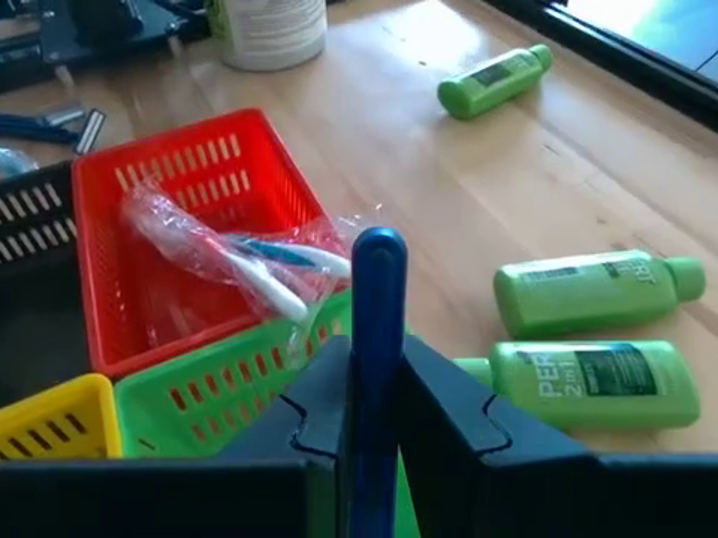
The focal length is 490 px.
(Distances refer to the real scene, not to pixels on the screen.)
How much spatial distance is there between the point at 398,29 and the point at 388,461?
0.471 meters

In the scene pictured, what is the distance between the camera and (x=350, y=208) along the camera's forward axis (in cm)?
31.6

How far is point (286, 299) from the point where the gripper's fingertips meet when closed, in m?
0.083

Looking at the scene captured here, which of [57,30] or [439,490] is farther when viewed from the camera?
[57,30]

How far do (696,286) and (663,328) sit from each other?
25mm

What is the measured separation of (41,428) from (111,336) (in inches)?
1.69

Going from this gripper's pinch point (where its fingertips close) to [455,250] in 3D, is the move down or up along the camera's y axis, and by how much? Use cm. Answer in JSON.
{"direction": "up", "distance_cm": 3.0}

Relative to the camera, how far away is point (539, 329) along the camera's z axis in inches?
9.34

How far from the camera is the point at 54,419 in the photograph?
0.176m

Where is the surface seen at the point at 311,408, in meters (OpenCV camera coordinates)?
(-0.007, 0.020, 0.069)

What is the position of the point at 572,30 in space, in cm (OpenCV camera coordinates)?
(18.7, -21.0, 43.3)

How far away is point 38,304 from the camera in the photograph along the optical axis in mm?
273

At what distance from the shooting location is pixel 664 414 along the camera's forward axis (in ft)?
0.667

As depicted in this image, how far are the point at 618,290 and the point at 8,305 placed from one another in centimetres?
33.3

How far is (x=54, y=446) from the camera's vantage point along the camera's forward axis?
183mm

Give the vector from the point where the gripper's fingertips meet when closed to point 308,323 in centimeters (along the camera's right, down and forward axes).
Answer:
(-2.4, 0.3, 8.0)

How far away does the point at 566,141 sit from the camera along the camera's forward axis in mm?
353

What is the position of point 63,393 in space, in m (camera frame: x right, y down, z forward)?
(-0.110, 0.047, 0.174)

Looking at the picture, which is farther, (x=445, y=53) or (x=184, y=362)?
(x=445, y=53)

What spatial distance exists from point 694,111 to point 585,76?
85 mm

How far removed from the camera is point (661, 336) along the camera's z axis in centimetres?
24.9

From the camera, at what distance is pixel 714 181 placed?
1.051ft

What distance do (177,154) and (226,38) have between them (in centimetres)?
19.1

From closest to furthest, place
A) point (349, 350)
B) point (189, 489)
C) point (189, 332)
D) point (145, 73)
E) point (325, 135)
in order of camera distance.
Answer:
point (189, 489) → point (349, 350) → point (189, 332) → point (325, 135) → point (145, 73)

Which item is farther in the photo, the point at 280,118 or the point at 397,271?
the point at 280,118

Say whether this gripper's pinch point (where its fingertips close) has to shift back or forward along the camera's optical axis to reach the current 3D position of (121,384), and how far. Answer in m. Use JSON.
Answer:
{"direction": "forward", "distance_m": 0.066}

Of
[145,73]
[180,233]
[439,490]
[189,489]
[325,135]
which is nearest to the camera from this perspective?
[189,489]
